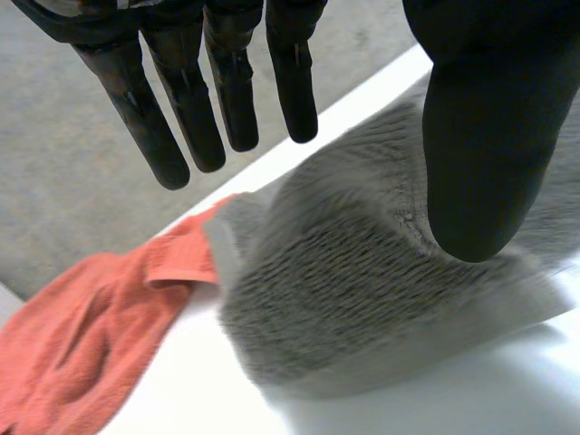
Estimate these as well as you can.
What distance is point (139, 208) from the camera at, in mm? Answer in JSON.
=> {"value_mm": 640}
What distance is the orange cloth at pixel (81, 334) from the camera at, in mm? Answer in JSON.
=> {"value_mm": 309}
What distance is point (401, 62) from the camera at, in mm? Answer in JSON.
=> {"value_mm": 648}
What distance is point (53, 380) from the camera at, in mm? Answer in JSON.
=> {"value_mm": 265}
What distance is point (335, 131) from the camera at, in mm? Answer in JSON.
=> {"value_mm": 493}
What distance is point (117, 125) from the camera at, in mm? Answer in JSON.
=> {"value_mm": 595}
